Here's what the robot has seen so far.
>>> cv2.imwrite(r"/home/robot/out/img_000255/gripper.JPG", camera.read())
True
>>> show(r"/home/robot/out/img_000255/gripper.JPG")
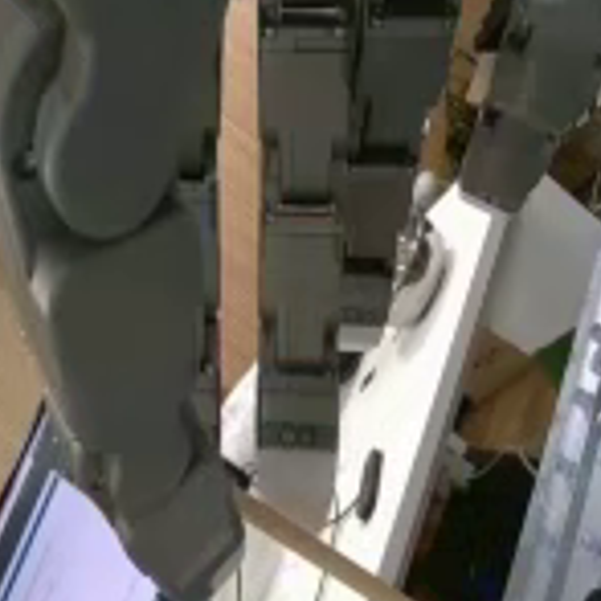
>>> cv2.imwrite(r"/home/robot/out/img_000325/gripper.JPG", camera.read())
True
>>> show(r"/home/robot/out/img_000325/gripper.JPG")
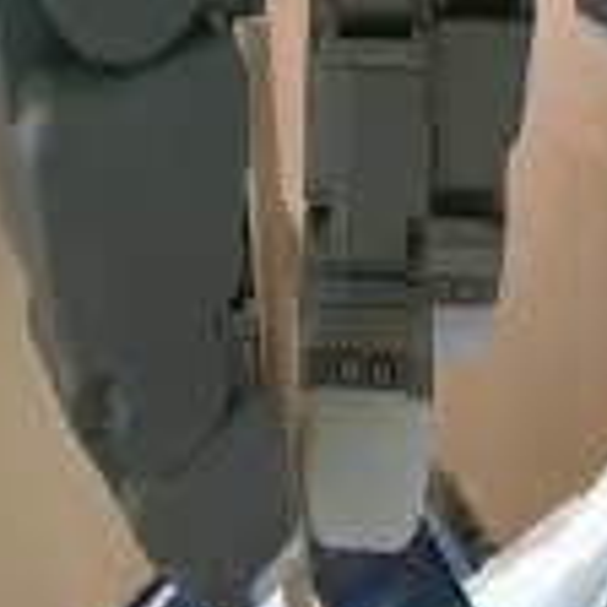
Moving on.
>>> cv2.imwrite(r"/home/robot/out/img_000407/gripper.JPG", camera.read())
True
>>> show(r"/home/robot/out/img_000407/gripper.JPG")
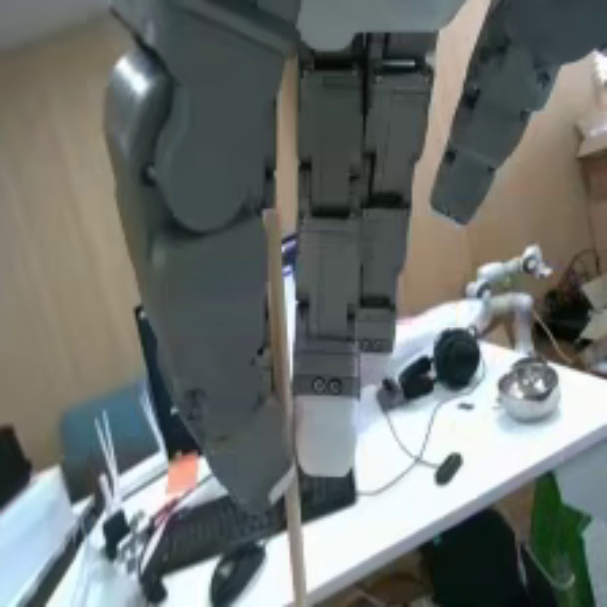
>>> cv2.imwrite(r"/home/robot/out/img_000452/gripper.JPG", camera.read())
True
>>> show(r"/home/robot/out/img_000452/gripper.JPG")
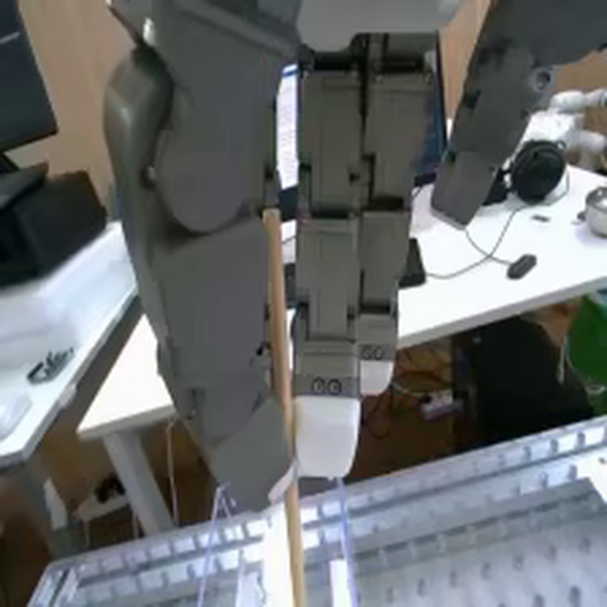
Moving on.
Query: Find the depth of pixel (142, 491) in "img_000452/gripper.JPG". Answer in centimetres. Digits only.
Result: 71.7
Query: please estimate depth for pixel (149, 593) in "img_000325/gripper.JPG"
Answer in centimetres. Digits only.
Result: 88.4
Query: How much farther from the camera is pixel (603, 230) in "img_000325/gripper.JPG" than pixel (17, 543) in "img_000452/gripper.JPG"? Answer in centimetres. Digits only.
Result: 106.8
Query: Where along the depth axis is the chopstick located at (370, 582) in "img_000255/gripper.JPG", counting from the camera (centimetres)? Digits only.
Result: 14.1
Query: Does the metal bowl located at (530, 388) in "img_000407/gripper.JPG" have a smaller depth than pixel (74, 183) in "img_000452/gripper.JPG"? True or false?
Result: true
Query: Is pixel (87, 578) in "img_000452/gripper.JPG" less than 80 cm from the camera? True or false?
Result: true
